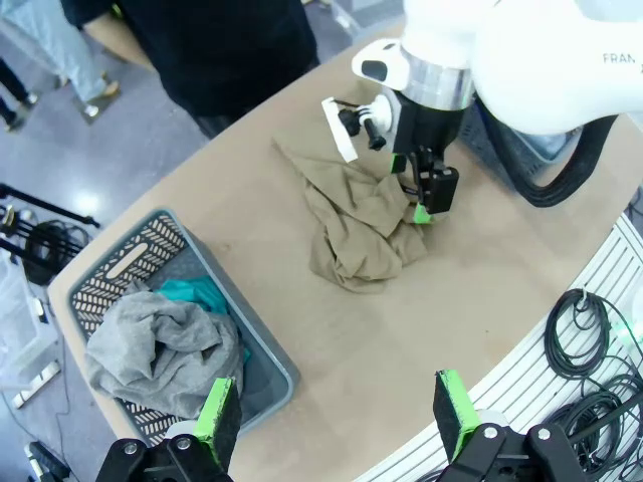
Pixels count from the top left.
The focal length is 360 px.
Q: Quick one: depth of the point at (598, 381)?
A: 22.8in
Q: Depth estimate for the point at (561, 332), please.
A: 24.4in
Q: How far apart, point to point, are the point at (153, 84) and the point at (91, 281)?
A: 59.8in
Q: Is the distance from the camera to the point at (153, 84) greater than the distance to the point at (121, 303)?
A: yes
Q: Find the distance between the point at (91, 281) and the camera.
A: 17.7in
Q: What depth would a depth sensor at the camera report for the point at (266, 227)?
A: 21.9in
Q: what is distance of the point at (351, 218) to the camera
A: 20.3in
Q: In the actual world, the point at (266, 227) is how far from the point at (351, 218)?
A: 5.2in
